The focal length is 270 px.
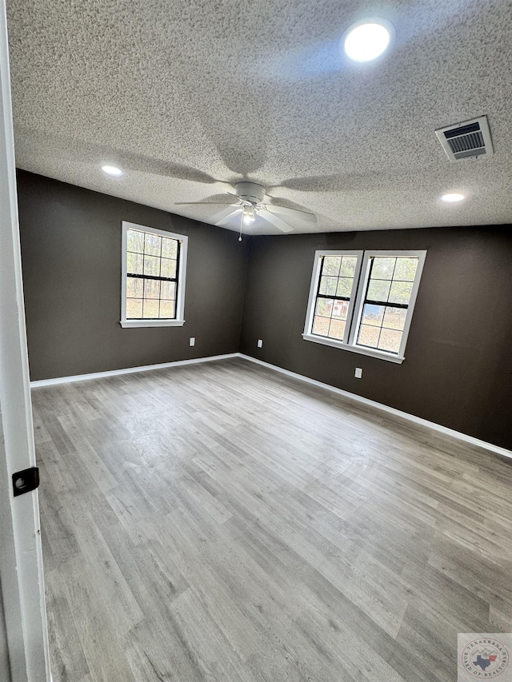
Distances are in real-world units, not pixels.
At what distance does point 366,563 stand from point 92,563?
1.52 m

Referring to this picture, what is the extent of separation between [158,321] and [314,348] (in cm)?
257

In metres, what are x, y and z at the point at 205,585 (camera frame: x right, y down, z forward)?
(-0.26, 1.24, 1.37)

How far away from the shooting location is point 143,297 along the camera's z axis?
4.15 metres

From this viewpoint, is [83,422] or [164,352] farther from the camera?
[164,352]

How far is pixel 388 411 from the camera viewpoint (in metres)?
3.73

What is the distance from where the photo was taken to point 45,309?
3.27 m

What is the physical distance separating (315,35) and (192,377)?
3.86 m

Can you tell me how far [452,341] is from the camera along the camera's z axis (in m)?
3.24

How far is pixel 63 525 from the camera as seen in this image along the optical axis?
1.60 metres

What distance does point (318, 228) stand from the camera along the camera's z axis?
4.04 metres

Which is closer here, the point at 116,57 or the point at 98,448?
the point at 116,57

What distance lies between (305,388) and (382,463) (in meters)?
1.85

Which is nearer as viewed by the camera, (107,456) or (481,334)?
(107,456)

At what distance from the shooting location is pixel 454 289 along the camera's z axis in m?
3.21

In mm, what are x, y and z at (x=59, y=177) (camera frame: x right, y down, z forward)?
(-2199, -1827, 3039)

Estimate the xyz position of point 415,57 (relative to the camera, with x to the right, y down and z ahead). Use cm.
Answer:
(62, -110, 105)

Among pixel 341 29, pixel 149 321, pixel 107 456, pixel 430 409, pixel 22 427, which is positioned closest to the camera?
pixel 22 427

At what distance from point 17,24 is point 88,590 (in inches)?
97.7

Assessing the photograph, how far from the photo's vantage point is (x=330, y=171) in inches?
82.3

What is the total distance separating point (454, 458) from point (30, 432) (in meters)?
3.48

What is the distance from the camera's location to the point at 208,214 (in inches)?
154

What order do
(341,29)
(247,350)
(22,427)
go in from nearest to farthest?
(22,427) → (341,29) → (247,350)
